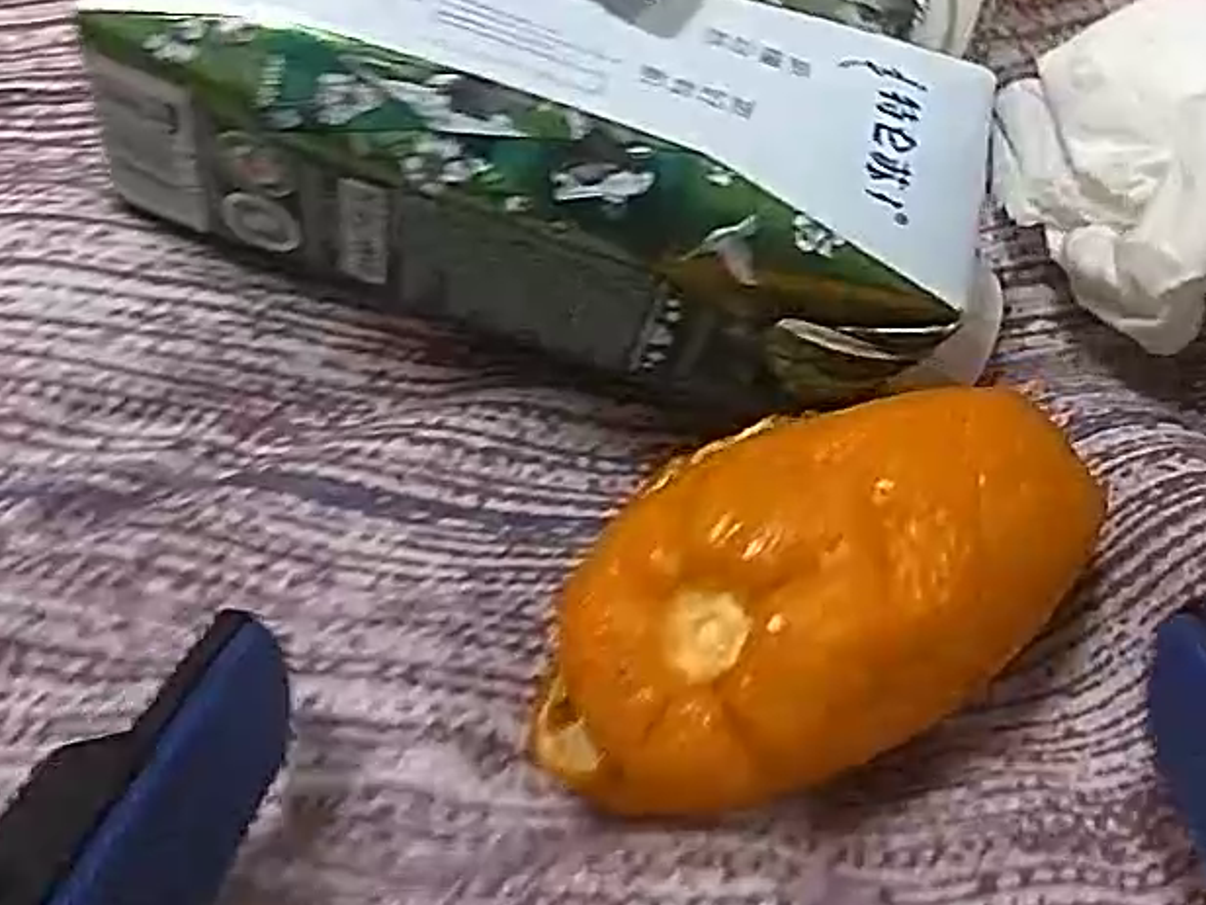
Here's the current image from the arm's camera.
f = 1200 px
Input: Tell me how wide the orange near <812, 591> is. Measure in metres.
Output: around 0.037 metres
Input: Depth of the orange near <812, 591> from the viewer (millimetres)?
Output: around 113 millimetres
